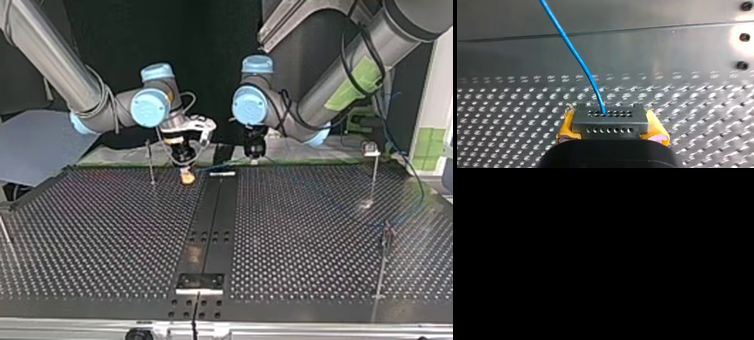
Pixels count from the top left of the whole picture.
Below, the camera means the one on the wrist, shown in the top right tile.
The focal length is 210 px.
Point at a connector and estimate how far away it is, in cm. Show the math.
Location: (610, 118)
Endpoints: (572, 121), (647, 121)
Apparent size = 647 - 572 = 75 px
Real size: about 4.1 cm
Distance = focal length * real size / apparent size = 210 * 4.1 / 75 = 11.5 cm
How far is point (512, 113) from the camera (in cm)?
31.0
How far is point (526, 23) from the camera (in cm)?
26.6
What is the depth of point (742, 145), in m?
0.253
